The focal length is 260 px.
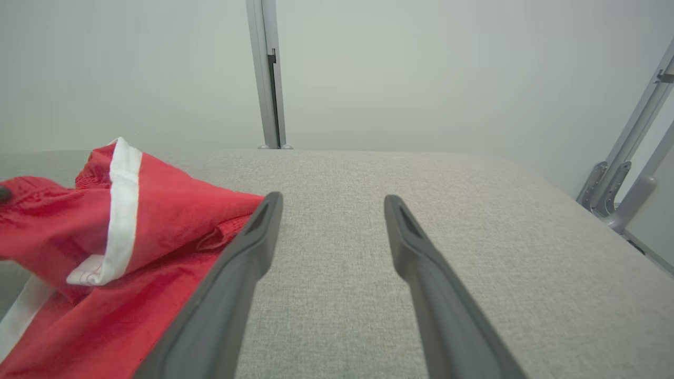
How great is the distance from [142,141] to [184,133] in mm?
138

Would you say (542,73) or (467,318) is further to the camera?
(542,73)

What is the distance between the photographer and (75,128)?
2.413 ft

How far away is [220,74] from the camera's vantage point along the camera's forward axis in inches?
26.18

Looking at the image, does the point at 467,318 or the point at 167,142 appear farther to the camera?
the point at 167,142

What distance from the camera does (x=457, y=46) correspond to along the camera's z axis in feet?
2.060

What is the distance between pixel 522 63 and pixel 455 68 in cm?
17.4

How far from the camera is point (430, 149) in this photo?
77.4cm

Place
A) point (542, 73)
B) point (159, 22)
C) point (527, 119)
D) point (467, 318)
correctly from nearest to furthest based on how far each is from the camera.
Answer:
point (467, 318), point (159, 22), point (542, 73), point (527, 119)

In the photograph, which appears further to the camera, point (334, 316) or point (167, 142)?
point (167, 142)

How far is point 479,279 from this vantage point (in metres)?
0.220

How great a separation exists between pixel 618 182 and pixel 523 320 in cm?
96.6

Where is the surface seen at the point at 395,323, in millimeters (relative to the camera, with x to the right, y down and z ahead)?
(44, 102, 186)

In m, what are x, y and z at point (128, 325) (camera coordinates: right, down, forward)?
(-0.140, 0.095, 0.166)

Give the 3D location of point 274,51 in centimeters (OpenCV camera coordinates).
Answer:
(-15.4, -34.0, 64.3)

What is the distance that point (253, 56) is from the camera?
64.4cm

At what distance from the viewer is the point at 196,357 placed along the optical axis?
2.02 inches

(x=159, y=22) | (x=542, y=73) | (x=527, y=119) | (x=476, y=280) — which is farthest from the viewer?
(x=527, y=119)

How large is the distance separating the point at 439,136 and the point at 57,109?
112.2cm

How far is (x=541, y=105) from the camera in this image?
27.44 inches

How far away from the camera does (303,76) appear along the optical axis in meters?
0.671

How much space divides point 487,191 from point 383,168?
0.145 m

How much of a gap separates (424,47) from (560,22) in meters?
0.333
